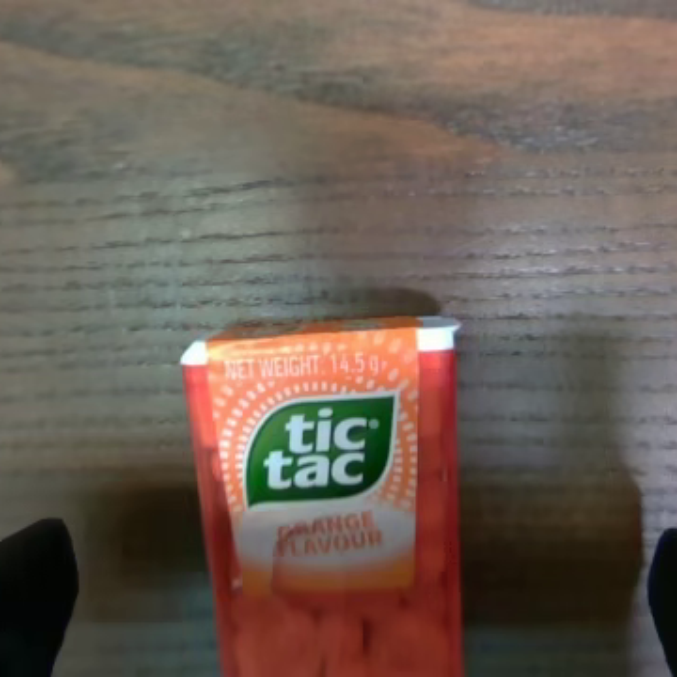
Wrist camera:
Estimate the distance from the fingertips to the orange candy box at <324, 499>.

Roughly 1.8 cm

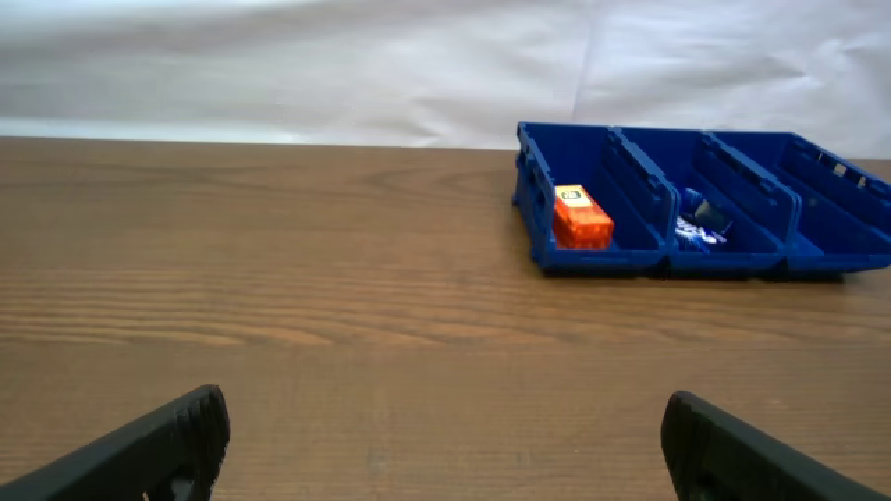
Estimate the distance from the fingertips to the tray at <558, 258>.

Roughly 28.3 cm

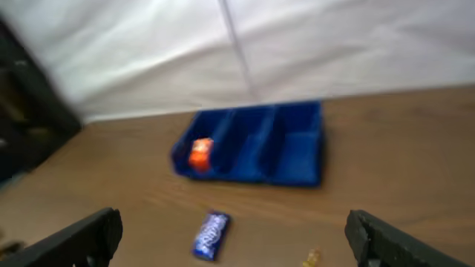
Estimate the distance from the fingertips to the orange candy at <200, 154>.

Roughly 43.3 cm

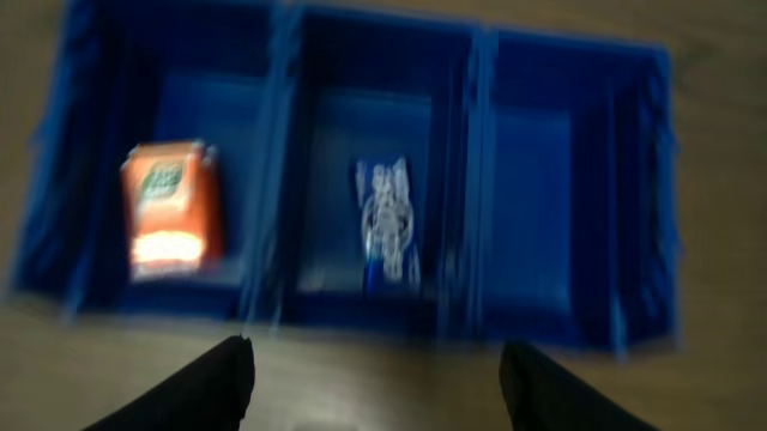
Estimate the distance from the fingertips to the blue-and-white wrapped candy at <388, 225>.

Roughly 13.7 cm

